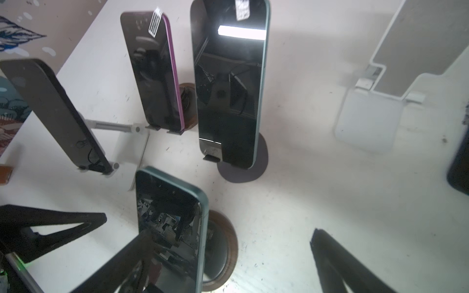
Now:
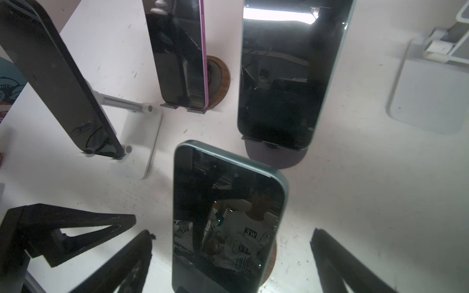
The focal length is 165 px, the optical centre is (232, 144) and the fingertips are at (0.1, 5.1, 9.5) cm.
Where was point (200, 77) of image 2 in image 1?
[175, 106]
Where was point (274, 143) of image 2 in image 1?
[229, 163]
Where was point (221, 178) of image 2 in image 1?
[166, 195]
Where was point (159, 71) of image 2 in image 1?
[144, 99]
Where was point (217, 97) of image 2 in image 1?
[195, 120]
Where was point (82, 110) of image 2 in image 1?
[76, 135]
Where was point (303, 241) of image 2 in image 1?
[260, 245]
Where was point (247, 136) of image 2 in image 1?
[207, 157]
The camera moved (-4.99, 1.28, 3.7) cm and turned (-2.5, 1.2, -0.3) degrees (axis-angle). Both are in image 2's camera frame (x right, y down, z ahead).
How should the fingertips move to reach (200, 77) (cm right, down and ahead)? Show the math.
In image 1: (175, 106)
Lens distortion: small
Corrected for the turn = (175, 106) rotated by (2.5, -1.2, 0.3) degrees = (171, 98)
Disparity in x = 171 - 200 = -29 px
Pixels from centre = 171 - 232 = -61 px
Depth = (focal length * move right - pixels from centre * move ahead) / disparity = (165 * (-4.99) - (-61) * 3.7) / (-29) = (-823.35 - (-225.7)) / (-29) = -597.65 / (-29) = 20.6 cm
Right of the camera ≈ -4.0 cm
Down from the camera ≈ -7.8 cm
Offset = (right, down, depth) - fingertips = (-4.0, -7.8, 20.6) - (0.1, 5.1, 9.5) = (-4.1, -12.9, 11.1) cm
Between the fingers? no
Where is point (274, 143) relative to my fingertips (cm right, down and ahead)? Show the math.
In image 1: (229, 163)
Lens distortion: small
Corrected for the turn = (229, 163) rotated by (2.5, -1.2, 0.3) degrees = (225, 156)
Disparity in x = 225 - 274 = -49 px
Pixels from centre = 225 - 232 = -7 px
Depth = (focal length * move right - pixels from centre * move ahead) / disparity = (165 * (-4.99) - (-7) * 3.7) / (-49) = (-823.35 - (-25.9)) / (-49) = -797.45 / (-49) = 16.3 cm
Right of the camera = (x - centre x) * depth / focal length = (274 - 232) * 16.3 / 165 = 4.1 cm
Down from the camera = (y - centre y) * depth / focal length = (143 - 144) * 16.3 / 165 = -0.1 cm
Offset = (right, down, depth) - fingertips = (4.1, -0.1, 16.3) - (0.1, 5.1, 9.5) = (4.0, -5.2, 6.8) cm
Between the fingers? no
